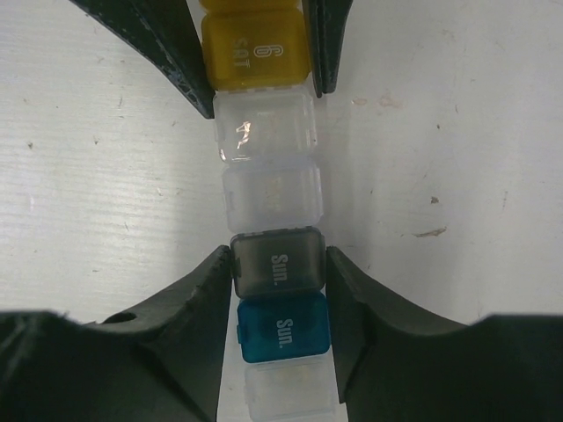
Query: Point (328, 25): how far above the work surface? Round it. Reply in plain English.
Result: It's 2 inches up.
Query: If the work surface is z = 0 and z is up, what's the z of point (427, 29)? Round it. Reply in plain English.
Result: Its height is 0 inches.
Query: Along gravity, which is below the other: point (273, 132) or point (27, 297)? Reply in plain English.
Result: It's point (27, 297).
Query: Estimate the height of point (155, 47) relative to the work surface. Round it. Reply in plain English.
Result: Its height is 2 inches.
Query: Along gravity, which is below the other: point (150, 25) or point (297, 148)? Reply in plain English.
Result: It's point (297, 148).
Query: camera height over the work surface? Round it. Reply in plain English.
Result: The camera is at 6 inches.
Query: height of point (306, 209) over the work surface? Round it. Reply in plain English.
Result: It's 1 inch up.
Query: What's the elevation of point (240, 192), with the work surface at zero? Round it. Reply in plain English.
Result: Its height is 1 inch.
